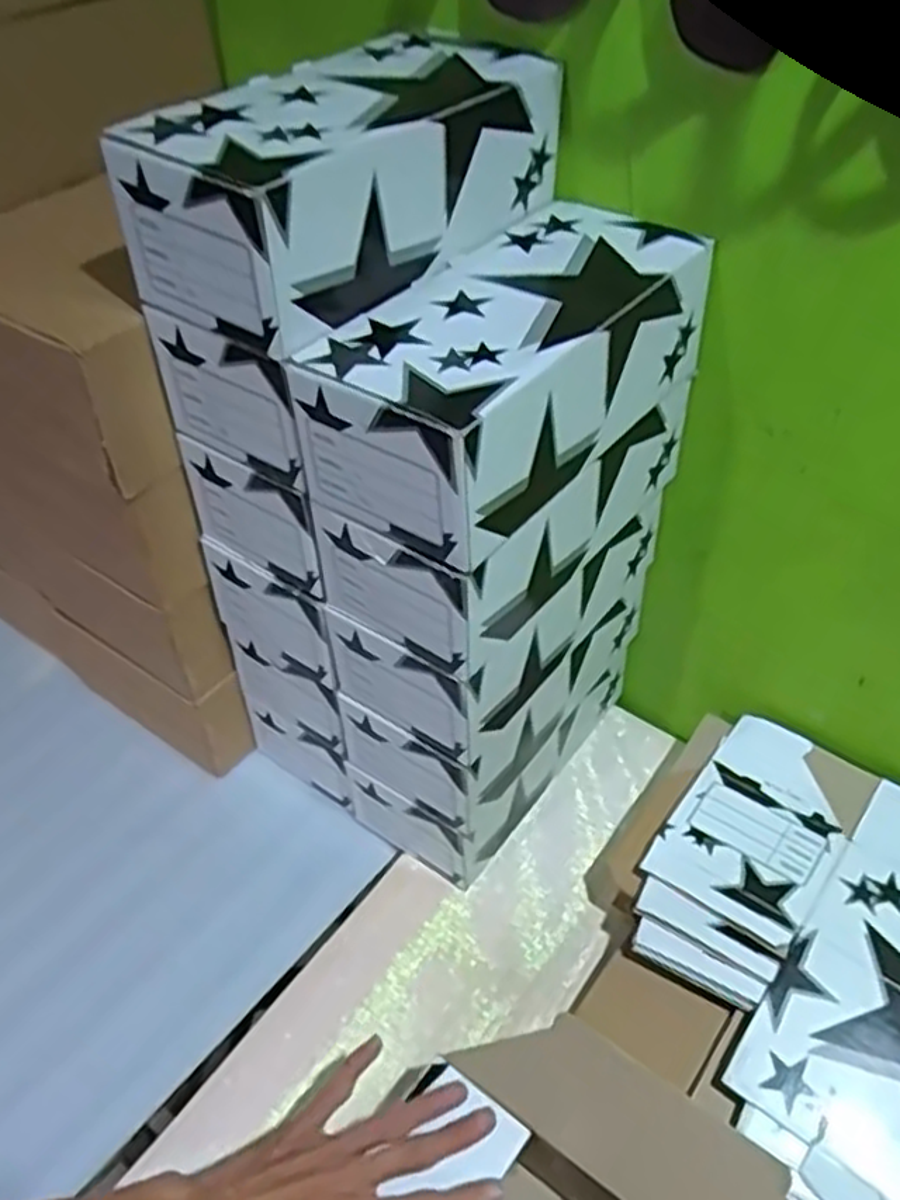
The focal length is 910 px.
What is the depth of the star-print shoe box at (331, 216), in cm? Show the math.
Edges: (129, 262), (559, 124)
Actual size ~ 27.3 cm
Size in the image = sqrt((559 - 129)**2 + (262 - 124)**2) = 452 px
Depth = focal length * actual size / size in the image = 910 * 27.3 / 452 = 55.0 cm
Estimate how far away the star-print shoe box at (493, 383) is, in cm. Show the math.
Edges: (393, 525), (708, 278)
Actual size ~ 24.6 cm
Size in the image = sqrt((708 - 393)**2 + (525 - 278)**2) = 400 px
Depth = focal length * actual size / size in the image = 910 * 24.6 / 400 = 56.0 cm
